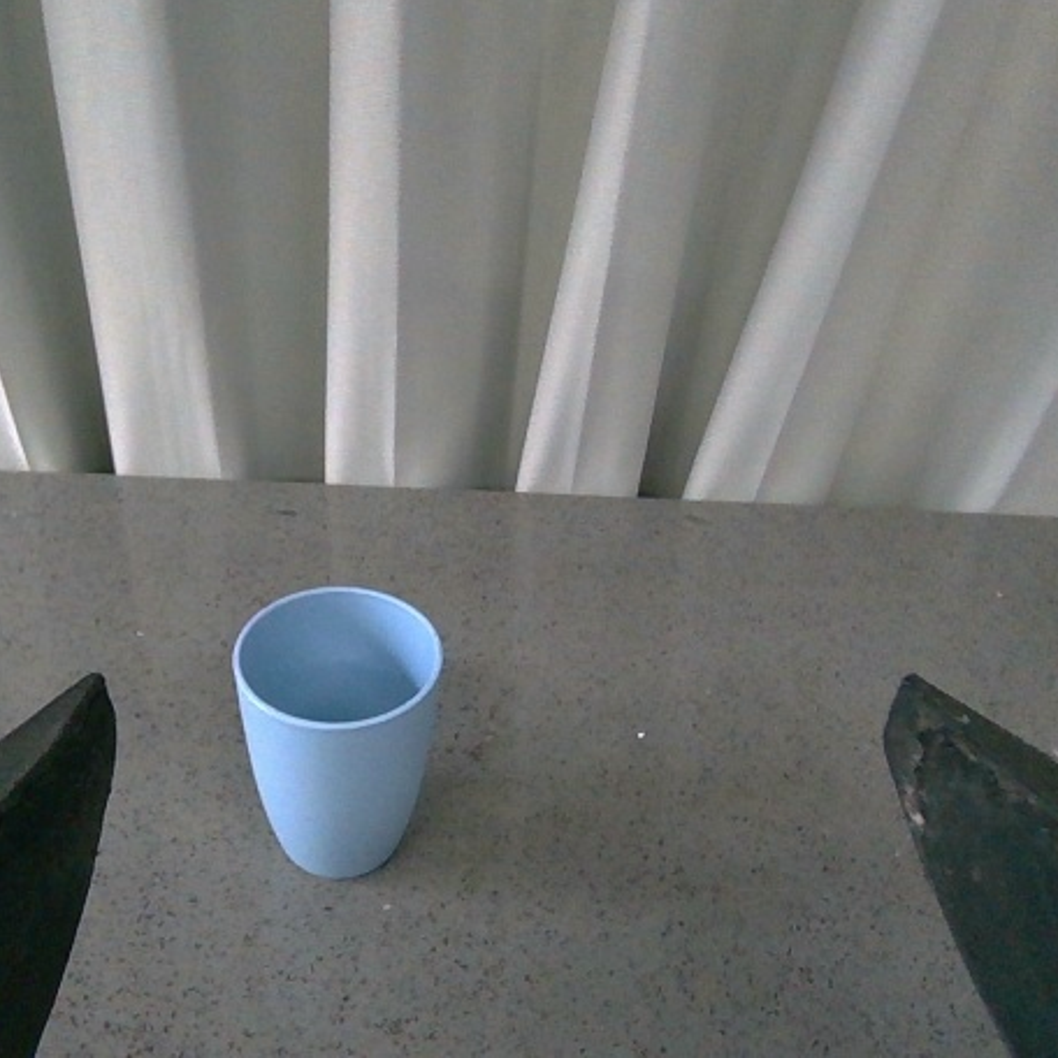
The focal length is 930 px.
Input: Jaw opening for the blue cup (cm)?
Output: 7.0 centimetres
Input: How big is the blue cup along its longest side (cm)?
Output: 11.6 centimetres
Input: What's the depth to the blue cup (cm)?
Output: 30.9 centimetres
